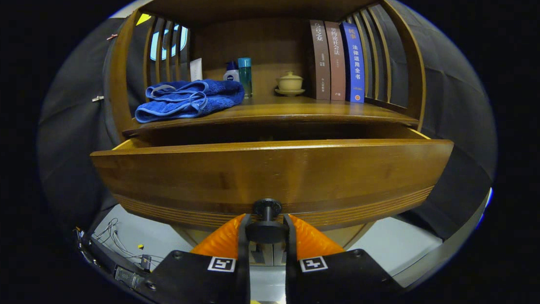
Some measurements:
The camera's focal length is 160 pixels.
**Question:** Locate the folded blue towel and estimate the distance from the camera (metres).
**Answer:** (187, 100), 0.208 meters

**Question:** Please tell me the depth of the point at (227, 53) as seen from the camera. Give it in metres.
**Answer:** roughly 0.412 meters

**Question:** At which pixel can you see the wooden drawer, and how far away, in metres?
**Answer:** (270, 172), 0.121 meters

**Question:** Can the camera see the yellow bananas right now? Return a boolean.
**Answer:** false

